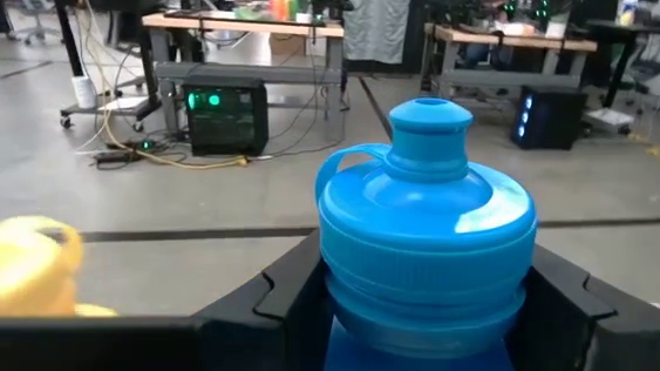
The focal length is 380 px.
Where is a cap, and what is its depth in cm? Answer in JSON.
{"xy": [351, 305], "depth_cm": 7.5}
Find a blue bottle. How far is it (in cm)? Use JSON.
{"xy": [427, 218], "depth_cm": 7.2}
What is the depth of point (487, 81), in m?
3.09
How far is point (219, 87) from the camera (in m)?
2.41
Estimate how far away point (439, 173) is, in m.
0.08
